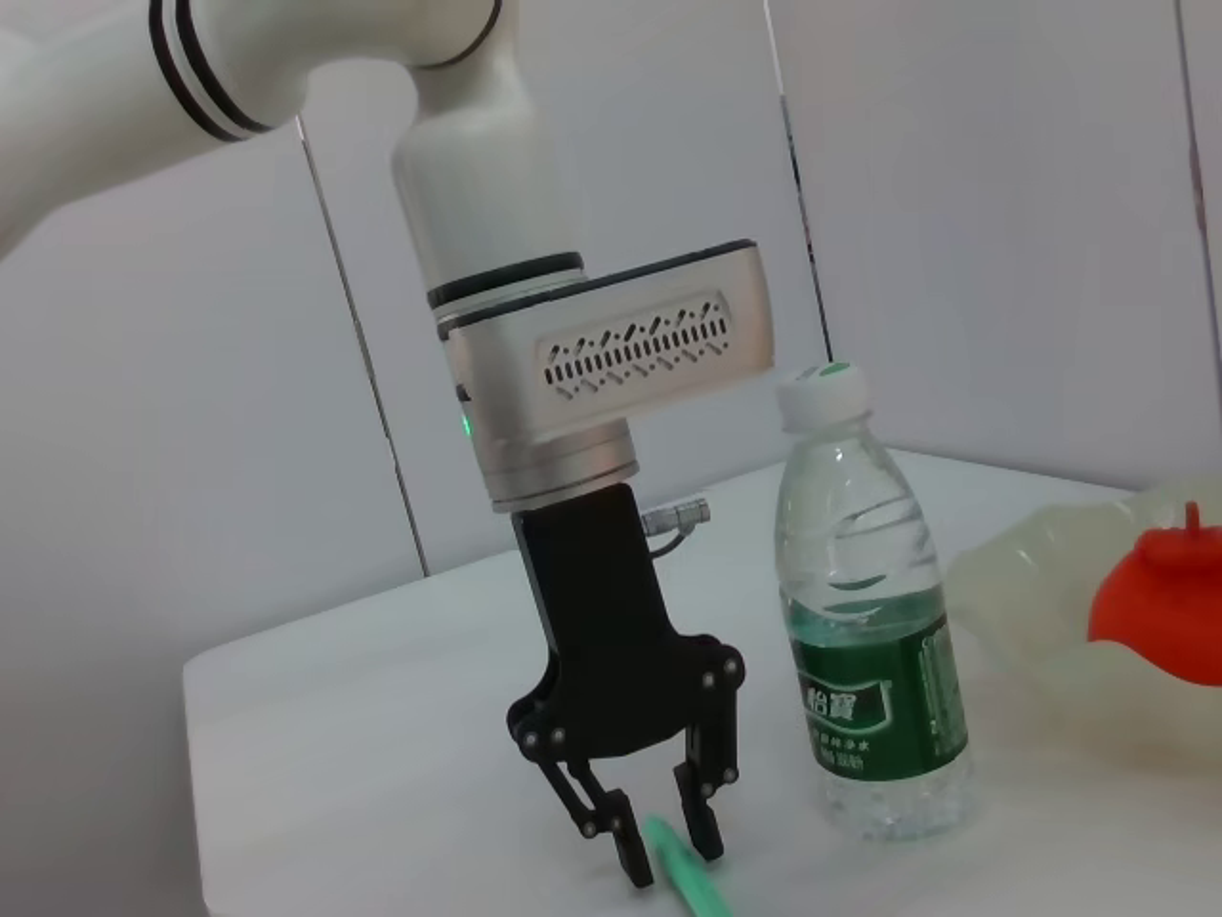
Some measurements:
- To be placed on the bottle near column 862, row 633, does the green marker near column 684, row 872 have to go down or up in the frame?
- up
- Is the bottle near column 862, row 633 too wide to fit between the fingers when they open to 4.5 centimetres? (yes/no)
- yes
- The camera is staying still. Which way should the bottle near column 862, row 633 move so it's centred from side to side in the photo?
- left
